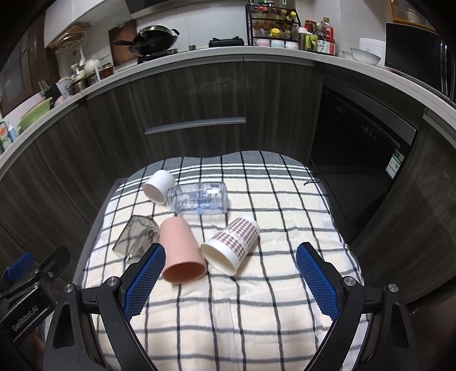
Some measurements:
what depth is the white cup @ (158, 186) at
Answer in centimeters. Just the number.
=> 37.7
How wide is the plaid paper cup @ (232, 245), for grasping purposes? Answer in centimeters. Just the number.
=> 6.0
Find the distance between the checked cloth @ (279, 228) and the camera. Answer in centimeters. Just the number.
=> 35.0
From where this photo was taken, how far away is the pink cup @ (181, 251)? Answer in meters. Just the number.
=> 0.254
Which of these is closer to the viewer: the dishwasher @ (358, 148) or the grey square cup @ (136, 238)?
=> grey square cup
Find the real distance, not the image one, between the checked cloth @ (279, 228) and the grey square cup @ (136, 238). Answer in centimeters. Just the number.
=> 28.6
